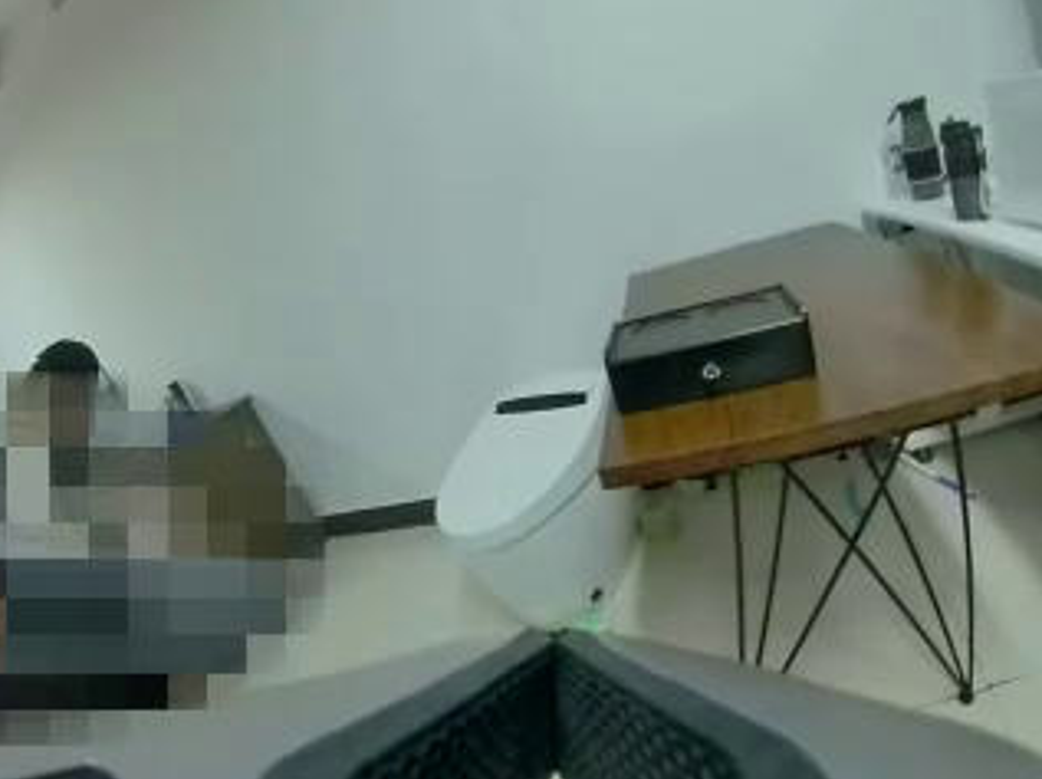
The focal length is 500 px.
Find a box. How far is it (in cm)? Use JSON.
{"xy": [705, 353], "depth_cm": 55.7}
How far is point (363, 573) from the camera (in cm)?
179.3
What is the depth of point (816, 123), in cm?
111.9
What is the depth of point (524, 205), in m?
1.362
